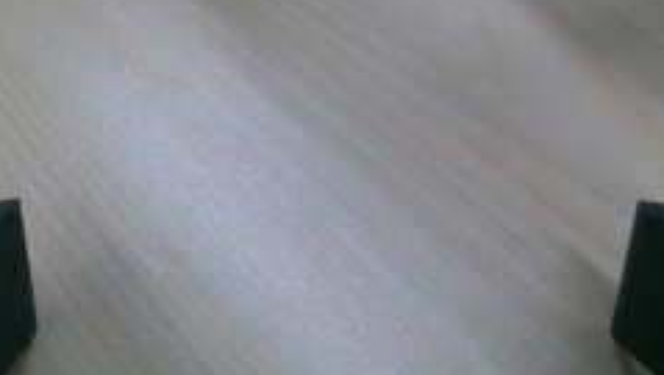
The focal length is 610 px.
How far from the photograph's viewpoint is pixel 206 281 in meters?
0.117

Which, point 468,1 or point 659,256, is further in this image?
point 468,1

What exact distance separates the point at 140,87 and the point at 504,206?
0.085m

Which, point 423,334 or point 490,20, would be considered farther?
point 490,20

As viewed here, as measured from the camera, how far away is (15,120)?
13.0cm

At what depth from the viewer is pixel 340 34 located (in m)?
0.149

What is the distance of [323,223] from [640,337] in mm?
58

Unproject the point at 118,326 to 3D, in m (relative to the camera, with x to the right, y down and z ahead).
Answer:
(-0.041, 0.026, 0.111)

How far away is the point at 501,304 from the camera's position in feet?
0.396

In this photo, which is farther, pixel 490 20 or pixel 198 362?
pixel 490 20

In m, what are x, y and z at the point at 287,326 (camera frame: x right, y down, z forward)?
(-0.009, 0.026, 0.114)

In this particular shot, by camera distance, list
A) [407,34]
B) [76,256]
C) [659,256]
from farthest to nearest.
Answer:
[407,34] → [76,256] → [659,256]

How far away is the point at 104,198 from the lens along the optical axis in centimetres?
12.3

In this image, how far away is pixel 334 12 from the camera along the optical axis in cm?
15.3

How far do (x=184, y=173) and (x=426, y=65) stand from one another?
0.206 feet

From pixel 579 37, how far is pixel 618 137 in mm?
29

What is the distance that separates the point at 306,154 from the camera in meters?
0.132

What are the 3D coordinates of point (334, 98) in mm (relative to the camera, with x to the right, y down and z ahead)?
(0, -21, 140)

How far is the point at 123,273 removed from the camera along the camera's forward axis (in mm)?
116

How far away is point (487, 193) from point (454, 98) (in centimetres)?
2.5

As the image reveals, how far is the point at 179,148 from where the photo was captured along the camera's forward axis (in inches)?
5.13

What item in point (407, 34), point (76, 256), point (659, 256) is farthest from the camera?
point (407, 34)
